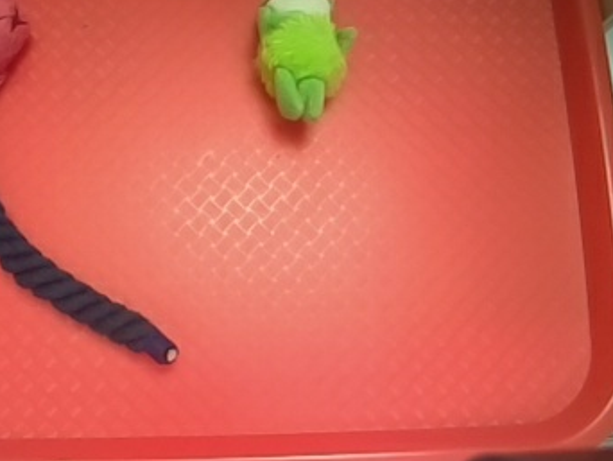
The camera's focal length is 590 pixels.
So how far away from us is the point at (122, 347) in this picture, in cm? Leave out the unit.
26.6
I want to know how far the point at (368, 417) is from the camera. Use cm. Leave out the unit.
28.0
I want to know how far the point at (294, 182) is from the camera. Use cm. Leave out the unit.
29.6
